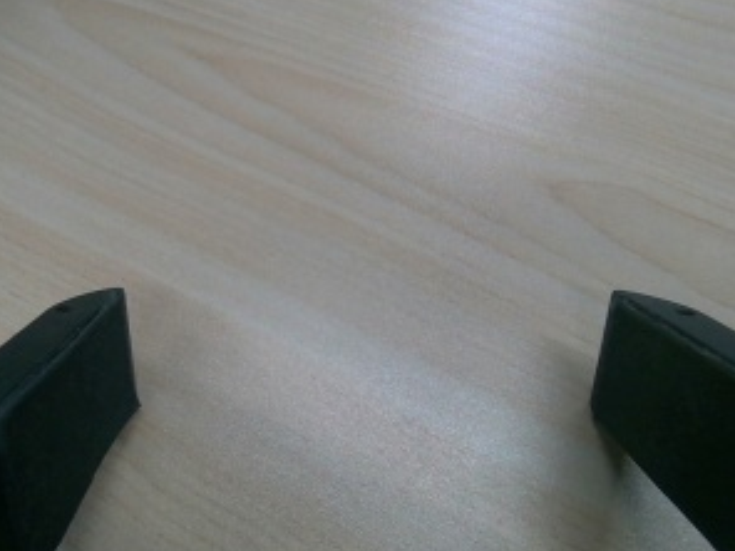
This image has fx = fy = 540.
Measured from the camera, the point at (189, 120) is 129 millimetres away.
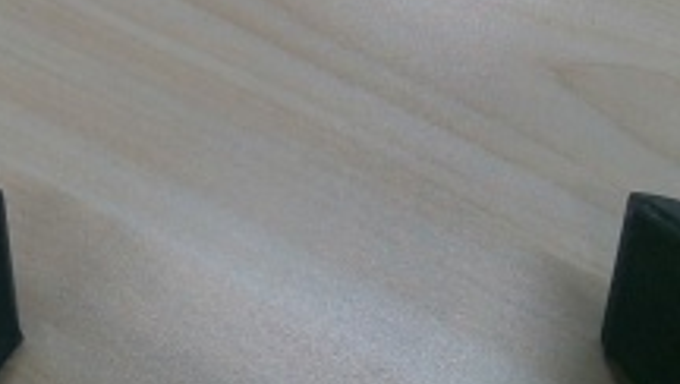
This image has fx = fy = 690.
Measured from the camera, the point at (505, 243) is 112 millimetres away.
